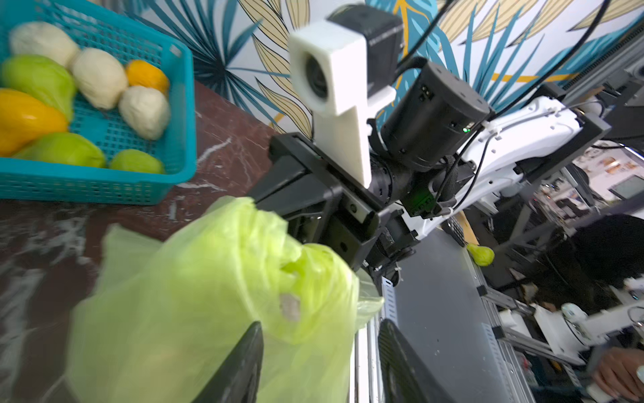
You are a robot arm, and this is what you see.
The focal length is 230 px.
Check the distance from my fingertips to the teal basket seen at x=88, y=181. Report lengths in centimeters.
30.2 centimeters.
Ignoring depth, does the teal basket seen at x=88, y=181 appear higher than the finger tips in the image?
Yes.
